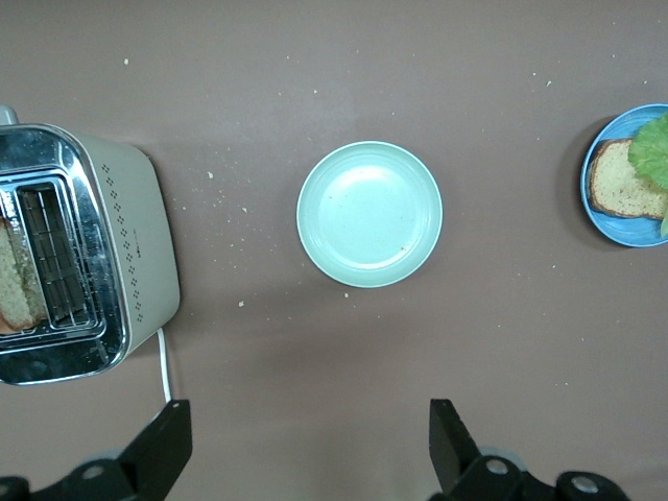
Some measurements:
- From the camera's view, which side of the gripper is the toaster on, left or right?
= left
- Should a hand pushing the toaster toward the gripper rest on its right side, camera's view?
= no
